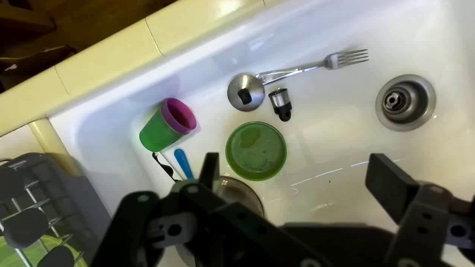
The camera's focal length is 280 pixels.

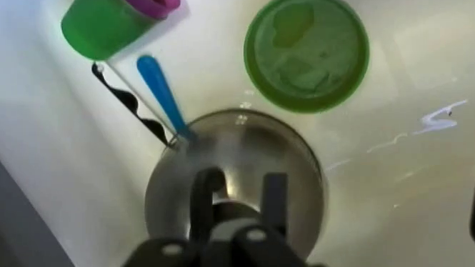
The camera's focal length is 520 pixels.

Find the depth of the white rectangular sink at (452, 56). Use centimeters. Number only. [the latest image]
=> 53
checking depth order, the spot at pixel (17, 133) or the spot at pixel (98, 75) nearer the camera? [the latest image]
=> spot at pixel (17, 133)
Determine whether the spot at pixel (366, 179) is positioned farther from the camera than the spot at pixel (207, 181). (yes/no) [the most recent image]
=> yes
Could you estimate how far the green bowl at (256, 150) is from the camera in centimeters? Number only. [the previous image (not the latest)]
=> 55
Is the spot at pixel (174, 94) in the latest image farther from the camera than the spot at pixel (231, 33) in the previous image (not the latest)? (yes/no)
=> yes
